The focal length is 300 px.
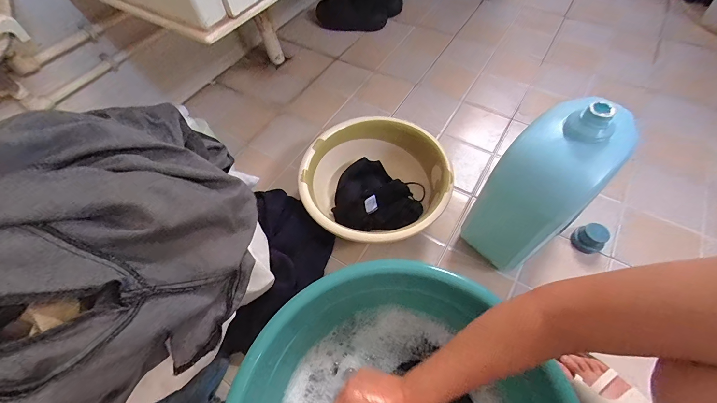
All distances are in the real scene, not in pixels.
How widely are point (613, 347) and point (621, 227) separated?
0.541 meters

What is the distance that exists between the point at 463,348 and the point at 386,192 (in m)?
0.378

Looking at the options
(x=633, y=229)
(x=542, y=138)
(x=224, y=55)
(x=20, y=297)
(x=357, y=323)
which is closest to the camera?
(x=20, y=297)

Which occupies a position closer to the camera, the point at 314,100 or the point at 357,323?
the point at 357,323

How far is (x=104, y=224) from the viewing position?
1.014 ft

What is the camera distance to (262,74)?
1061mm

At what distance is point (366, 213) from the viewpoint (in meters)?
0.658

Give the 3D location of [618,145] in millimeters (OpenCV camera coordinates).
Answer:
(346, -75, 404)

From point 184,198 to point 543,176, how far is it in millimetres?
474

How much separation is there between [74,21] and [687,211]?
1.542 m

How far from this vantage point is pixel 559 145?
0.414 meters

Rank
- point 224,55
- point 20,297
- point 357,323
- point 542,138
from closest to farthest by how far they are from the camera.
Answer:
point 20,297 → point 542,138 → point 357,323 → point 224,55

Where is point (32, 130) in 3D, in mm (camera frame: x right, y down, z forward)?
(-354, -77, 330)

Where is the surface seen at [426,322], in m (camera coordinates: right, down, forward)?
(0.120, 0.212, 0.532)

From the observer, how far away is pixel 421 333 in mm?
526

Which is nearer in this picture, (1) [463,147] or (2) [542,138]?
(2) [542,138]

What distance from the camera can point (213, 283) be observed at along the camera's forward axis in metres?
0.363

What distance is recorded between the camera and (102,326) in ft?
0.942

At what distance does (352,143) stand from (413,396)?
0.525 meters

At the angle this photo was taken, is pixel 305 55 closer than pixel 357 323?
No

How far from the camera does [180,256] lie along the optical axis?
1.143 feet

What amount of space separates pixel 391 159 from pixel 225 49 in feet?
2.279

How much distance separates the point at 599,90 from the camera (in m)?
0.987
